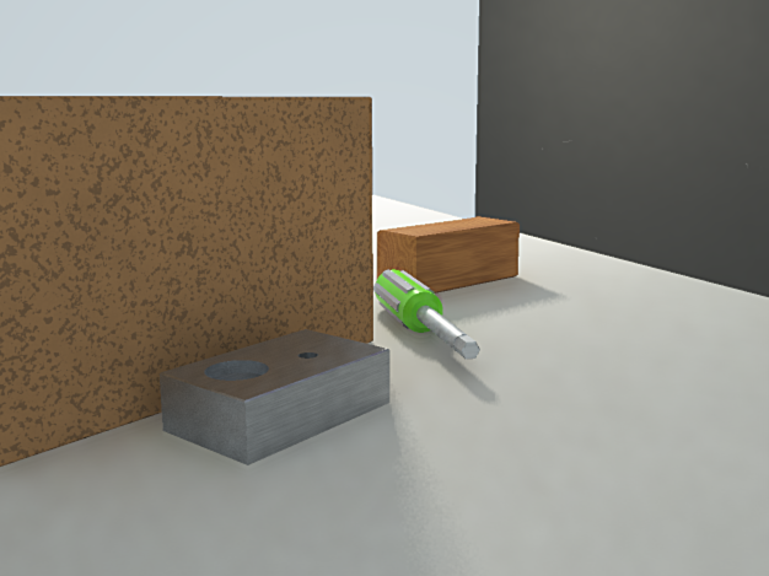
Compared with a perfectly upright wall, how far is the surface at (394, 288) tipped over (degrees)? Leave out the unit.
38
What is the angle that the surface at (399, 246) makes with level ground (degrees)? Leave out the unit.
90
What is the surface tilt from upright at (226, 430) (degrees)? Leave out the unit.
0
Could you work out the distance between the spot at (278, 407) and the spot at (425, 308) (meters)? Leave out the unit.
0.135
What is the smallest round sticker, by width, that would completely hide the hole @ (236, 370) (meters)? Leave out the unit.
0.021
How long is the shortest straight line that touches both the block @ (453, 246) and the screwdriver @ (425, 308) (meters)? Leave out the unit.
0.019
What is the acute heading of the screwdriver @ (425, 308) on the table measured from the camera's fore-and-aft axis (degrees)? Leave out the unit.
15
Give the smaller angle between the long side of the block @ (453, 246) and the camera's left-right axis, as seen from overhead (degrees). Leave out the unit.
40
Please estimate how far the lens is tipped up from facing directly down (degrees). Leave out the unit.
77
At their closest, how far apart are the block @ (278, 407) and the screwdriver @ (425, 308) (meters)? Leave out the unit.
0.040
